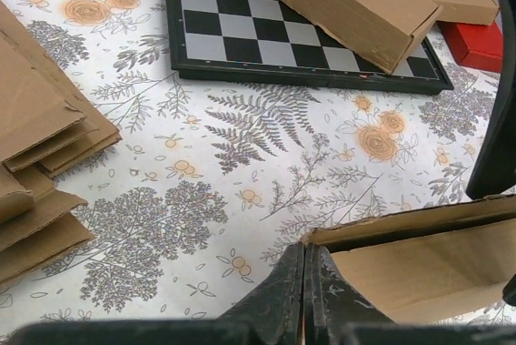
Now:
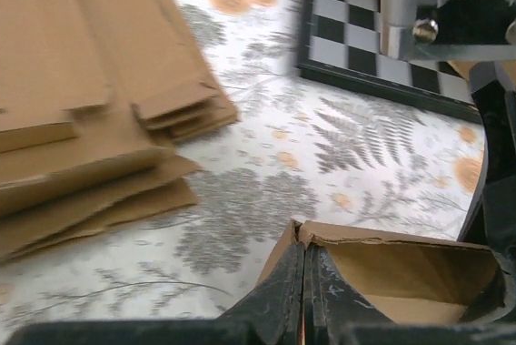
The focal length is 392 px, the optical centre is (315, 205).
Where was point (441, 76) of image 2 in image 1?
[326, 50]
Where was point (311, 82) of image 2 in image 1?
[194, 82]
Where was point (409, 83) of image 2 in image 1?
[295, 63]
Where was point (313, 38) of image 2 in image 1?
[188, 35]
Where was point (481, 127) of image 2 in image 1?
[374, 94]
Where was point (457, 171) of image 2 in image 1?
[360, 141]
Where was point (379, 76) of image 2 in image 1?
[264, 62]
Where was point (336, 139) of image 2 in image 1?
[234, 135]
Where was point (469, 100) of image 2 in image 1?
[357, 69]
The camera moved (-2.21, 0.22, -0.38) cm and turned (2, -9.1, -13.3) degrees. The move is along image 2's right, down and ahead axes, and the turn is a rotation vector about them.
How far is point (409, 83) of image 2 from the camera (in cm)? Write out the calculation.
Match in image 1: (295, 63)
Lens distortion: small
Without the rotation = (295, 63) rotated by (-2, 9.1, 13.3) degrees = (388, 83)
Parallax in x = 388 − 409 = -21 px
Pixels from centre = 388 − 315 = 73 px
Depth = (focal length × move right − pixels from centre × move ahead) / parallax = (392 × (-2.21) − 73 × (-0.38)) / (-21) = (-866.32 − (-27.74)) / (-21) = -838.58 / (-21) = 39.9 cm
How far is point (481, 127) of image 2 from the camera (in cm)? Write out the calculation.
Match in image 1: (374, 94)
Lens distortion: small
Without the rotation = (374, 94) rotated by (-2, 9.1, 13.3) degrees = (462, 129)
Parallax in x = 462 − 481 = -19 px
Pixels from centre = 462 − 315 = 147 px
Depth = (focal length × move right − pixels from centre × move ahead) / parallax = (392 × (-2.21) − 147 × (-0.38)) / (-19) = (-866.32 − (-55.86)) / (-19) = -810.46 / (-19) = 42.7 cm
